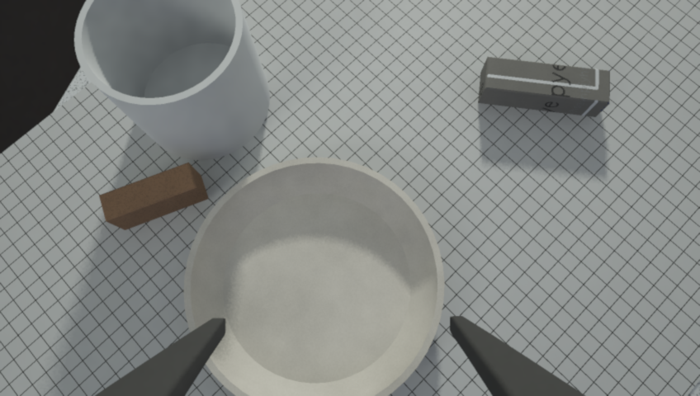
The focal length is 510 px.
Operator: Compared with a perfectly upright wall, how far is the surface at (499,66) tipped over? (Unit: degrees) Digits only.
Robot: 90
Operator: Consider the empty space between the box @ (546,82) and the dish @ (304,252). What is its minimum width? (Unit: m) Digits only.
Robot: 0.079
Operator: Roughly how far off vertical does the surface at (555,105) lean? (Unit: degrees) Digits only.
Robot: 0
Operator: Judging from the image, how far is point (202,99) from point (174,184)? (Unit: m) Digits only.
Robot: 0.059
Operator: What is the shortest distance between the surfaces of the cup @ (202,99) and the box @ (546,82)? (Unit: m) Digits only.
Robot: 0.129
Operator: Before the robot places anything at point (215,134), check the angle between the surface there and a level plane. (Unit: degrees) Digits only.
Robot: 90
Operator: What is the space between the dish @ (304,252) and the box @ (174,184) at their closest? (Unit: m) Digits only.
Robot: 0.014
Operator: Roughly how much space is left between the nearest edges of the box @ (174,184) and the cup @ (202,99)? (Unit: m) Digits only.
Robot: 0.009
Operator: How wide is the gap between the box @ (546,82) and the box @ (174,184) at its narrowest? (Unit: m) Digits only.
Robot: 0.173
